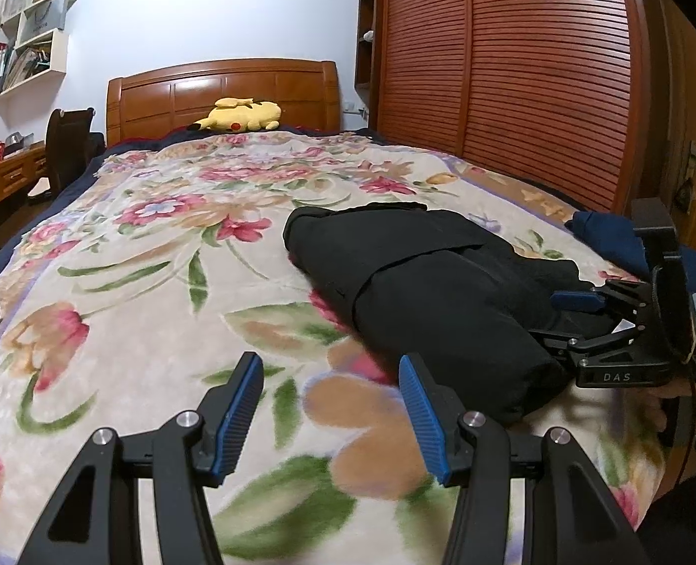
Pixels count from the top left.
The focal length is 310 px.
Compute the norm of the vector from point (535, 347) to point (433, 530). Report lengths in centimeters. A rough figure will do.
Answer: It's about 13 cm.
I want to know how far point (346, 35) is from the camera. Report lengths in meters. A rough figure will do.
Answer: That's 1.58 m.
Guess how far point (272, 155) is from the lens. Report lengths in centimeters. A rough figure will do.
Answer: 115 cm.
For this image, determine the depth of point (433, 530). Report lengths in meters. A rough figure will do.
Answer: About 0.12 m from the camera.
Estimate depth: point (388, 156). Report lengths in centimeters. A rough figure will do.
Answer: 98 cm from the camera.
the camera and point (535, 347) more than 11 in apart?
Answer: no
